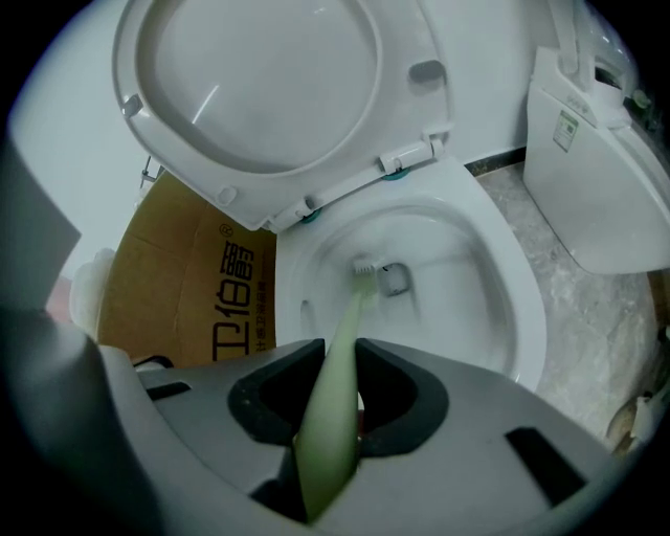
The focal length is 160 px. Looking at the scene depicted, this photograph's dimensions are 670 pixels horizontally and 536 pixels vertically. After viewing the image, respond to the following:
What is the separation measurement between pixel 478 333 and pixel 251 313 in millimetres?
429

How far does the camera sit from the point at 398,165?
19.6 cm

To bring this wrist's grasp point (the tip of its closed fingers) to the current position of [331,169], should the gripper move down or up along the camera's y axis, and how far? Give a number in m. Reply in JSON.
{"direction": "up", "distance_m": 0.190}

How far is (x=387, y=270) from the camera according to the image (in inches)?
18.31

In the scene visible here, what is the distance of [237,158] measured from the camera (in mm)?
170

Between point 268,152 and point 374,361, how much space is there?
0.255 meters

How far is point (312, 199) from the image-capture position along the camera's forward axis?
0.831 feet

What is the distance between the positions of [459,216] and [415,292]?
8.35 inches

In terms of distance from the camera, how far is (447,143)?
0.171 meters

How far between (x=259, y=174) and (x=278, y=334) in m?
0.246

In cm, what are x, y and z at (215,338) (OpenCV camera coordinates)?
(-22.7, 13.8, 23.0)

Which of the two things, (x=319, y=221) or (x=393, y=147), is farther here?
(x=319, y=221)

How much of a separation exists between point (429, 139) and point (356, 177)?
118 mm

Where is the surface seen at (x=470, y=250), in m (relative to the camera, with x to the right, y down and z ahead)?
(0.198, -0.020, 0.197)

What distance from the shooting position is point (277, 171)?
19.4 centimetres

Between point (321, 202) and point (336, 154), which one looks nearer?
point (336, 154)

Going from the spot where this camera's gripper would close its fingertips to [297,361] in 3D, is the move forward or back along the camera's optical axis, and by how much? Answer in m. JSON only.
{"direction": "back", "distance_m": 0.030}

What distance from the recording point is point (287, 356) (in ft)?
0.255

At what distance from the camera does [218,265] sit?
11.13 inches

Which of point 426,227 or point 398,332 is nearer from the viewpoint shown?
point 426,227

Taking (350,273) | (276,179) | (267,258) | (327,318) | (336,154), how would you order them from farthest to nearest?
(267,258) > (350,273) > (327,318) > (276,179) > (336,154)

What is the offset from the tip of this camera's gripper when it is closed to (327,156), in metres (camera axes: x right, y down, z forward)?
(-0.008, -0.188, 0.069)

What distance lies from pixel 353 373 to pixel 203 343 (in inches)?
11.06

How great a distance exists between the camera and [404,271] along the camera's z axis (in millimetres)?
402

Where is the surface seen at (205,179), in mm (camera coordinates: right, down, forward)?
(-192, -122, 172)

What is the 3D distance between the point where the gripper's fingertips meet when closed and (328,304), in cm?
22.1

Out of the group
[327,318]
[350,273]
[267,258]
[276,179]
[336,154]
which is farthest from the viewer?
[267,258]
